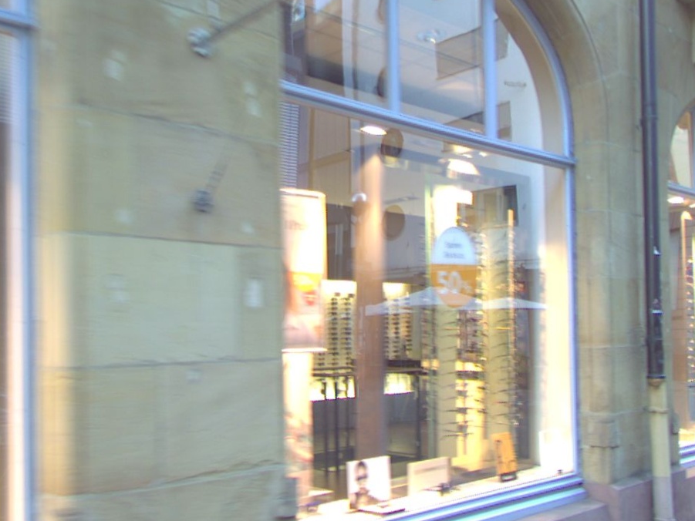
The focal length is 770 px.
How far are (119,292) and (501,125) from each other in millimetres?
2956

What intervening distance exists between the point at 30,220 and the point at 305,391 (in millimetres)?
2356

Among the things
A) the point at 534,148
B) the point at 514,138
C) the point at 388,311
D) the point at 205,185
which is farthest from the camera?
the point at 514,138

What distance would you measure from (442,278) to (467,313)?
53 centimetres

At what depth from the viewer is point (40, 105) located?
2.64 metres

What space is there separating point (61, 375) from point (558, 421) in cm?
400

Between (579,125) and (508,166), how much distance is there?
581 mm

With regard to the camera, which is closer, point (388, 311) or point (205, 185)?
point (205, 185)

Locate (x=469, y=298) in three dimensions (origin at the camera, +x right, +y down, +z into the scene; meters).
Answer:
(0.71, 0.23, 4.76)

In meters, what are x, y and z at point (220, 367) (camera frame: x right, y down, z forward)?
(-0.50, 0.40, 2.95)

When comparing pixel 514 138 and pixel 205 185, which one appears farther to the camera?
pixel 514 138

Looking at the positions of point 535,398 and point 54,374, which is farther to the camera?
point 535,398

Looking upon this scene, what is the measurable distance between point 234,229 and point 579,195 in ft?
10.4

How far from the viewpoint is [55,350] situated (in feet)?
8.26

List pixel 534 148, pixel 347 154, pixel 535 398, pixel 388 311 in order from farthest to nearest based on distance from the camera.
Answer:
1. pixel 347 154
2. pixel 535 398
3. pixel 534 148
4. pixel 388 311

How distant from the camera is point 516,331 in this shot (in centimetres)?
563

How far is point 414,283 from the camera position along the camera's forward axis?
538 inches

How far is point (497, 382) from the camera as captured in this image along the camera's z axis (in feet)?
19.2

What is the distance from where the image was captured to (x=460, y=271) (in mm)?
4578

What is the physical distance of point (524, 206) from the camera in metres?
5.62

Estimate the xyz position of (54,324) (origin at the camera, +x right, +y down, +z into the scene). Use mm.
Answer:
(-1014, 212, 2531)

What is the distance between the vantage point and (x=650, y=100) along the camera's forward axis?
6.08 m

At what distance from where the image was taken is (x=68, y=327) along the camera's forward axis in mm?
2520
